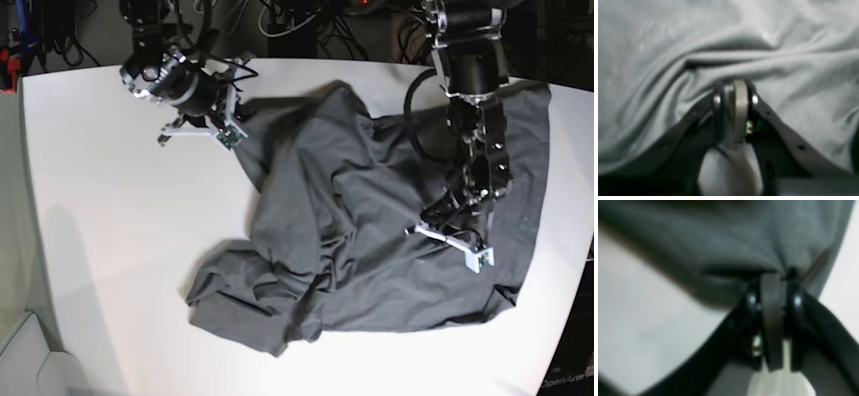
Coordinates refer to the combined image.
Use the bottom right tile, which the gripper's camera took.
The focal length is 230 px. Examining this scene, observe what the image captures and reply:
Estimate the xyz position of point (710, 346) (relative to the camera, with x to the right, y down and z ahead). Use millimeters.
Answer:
(-5, 15, 76)

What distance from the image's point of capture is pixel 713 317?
4.98 inches

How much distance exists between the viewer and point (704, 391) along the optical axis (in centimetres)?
5.8

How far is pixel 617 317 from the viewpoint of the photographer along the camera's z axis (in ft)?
0.44

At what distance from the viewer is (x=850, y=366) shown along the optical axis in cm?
5.7

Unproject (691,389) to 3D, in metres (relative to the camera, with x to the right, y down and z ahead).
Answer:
(-0.009, 0.022, 0.059)

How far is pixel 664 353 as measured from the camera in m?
0.13

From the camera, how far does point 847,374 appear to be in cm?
5.5

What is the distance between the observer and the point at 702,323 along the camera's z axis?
0.13 meters

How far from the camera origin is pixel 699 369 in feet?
0.22

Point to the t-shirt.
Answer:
[765,231]
